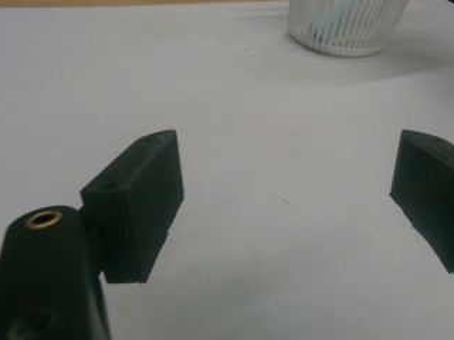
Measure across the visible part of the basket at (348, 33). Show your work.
True size ~ 12.0 cm
Edges: (288, 29), (395, 29)
Apparent size = 395 - 288 = 107 px
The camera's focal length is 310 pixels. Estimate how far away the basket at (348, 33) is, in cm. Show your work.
Distance from the camera = focal length * true size / apparent size = 310 * 12.0 / 107 = 34.8 cm
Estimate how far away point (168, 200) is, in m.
0.10
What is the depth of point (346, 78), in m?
0.31
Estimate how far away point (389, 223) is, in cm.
18.6
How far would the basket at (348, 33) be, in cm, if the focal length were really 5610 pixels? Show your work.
Distance from the camera = focal length * true size / apparent size = 5610 * 12.0 / 107 = 629.2 cm
